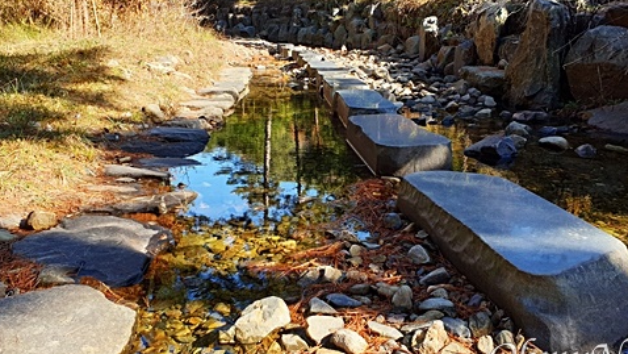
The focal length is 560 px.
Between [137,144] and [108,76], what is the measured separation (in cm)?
149

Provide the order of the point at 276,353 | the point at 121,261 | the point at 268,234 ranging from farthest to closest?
1. the point at 268,234
2. the point at 121,261
3. the point at 276,353

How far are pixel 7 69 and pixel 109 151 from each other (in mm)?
1753

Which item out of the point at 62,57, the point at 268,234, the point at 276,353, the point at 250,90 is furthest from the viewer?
the point at 250,90

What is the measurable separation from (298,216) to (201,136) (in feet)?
6.02

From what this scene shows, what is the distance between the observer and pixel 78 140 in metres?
3.62

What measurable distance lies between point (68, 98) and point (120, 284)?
2.78 meters

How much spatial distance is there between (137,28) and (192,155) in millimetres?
4083

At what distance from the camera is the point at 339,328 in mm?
1825

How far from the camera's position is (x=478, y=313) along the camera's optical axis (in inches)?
72.6

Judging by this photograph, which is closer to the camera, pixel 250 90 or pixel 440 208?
pixel 440 208

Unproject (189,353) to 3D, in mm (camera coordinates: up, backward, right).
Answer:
(-544, -1743, -383)

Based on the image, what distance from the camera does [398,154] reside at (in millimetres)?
3473

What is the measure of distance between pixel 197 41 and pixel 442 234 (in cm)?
733

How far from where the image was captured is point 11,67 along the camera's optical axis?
4.80 meters

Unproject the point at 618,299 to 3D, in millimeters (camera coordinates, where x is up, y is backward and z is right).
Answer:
(-387, -1773, 962)

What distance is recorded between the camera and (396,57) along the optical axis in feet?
34.8

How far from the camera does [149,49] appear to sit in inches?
265

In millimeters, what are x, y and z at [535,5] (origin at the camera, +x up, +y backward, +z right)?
(1801, -5938, 2335)

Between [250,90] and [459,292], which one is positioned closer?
[459,292]

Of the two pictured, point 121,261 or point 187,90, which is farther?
point 187,90

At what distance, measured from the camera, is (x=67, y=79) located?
4.84 metres

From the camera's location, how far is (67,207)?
9.11 ft
